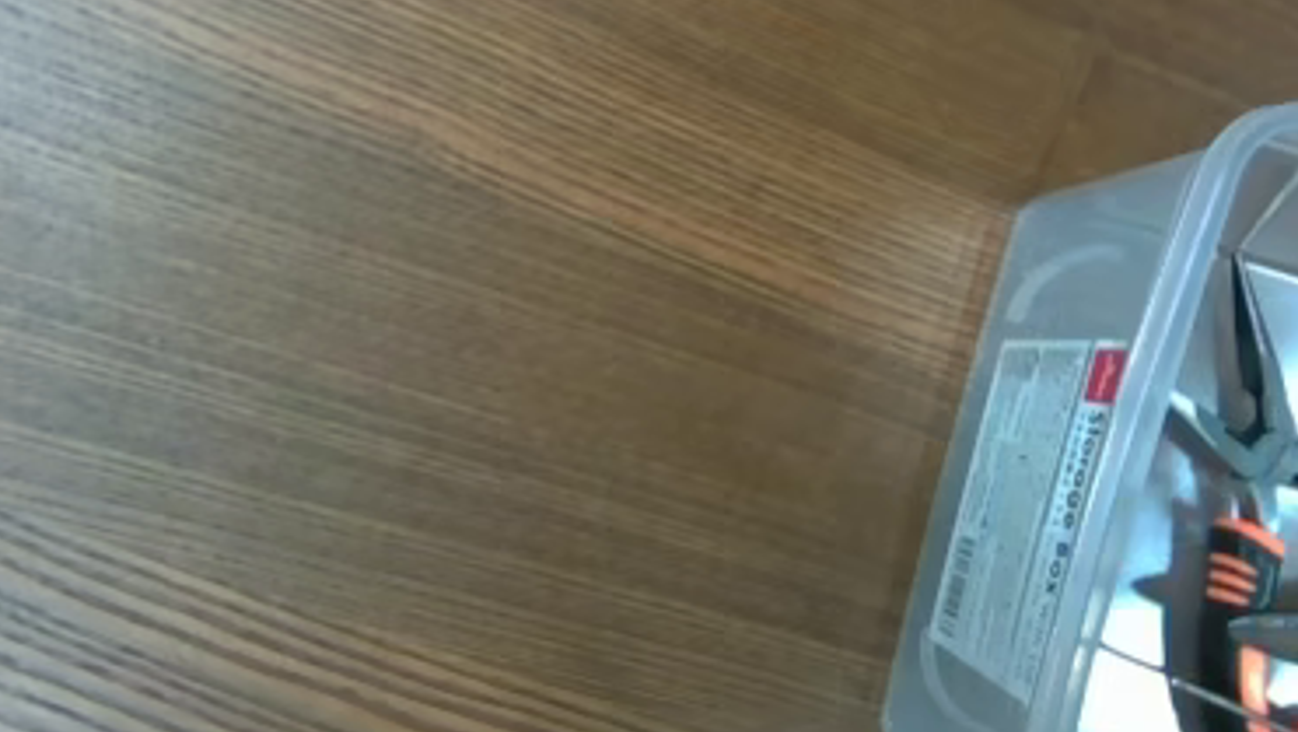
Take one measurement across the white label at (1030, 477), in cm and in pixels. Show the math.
Physical size ≈ 8.0 cm
Edge pixels: (978, 672), (1067, 340)
Size in the image = √((1067 - 978)² + (672 - 340)²) = 344 px
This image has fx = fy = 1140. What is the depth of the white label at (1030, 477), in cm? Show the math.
Distance from the camera = focal length × physical size / size in the image = 1140 × 8.0 / 344 = 26.5 cm
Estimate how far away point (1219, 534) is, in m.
0.328
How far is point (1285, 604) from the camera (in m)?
0.343
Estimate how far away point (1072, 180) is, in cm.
32.0
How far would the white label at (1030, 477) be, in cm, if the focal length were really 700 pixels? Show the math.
Distance from the camera = focal length × physical size / size in the image = 700 × 8.0 / 344 = 16.3 cm
